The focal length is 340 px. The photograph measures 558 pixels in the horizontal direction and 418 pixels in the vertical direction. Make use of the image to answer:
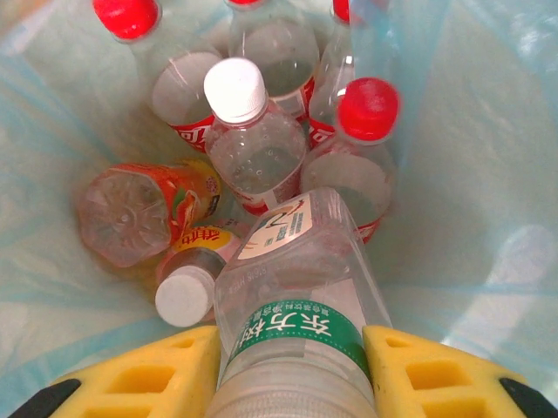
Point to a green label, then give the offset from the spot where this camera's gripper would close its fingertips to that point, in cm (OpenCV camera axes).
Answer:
(301, 320), offset (0.5, -0.8, -0.8)

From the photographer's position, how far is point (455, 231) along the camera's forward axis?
0.174 m

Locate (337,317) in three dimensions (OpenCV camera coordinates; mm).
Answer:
(15, 27, 90)

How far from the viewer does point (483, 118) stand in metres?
0.143

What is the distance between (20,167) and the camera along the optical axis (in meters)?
0.162

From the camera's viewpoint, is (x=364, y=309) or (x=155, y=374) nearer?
(x=155, y=374)

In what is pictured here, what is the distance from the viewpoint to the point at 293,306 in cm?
9.1

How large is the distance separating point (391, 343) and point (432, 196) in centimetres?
12.9

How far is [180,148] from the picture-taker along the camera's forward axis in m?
0.292

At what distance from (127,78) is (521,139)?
21.6 cm

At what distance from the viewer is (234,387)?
7.2 centimetres

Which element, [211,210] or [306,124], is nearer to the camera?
[306,124]

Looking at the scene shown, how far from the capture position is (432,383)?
0.236 feet

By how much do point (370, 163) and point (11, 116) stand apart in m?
0.181

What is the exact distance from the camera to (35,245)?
0.170 metres

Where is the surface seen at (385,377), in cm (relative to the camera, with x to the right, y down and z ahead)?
(2.0, 3.1, 6.4)

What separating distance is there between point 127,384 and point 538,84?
0.502 ft

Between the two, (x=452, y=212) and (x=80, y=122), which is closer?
(x=452, y=212)
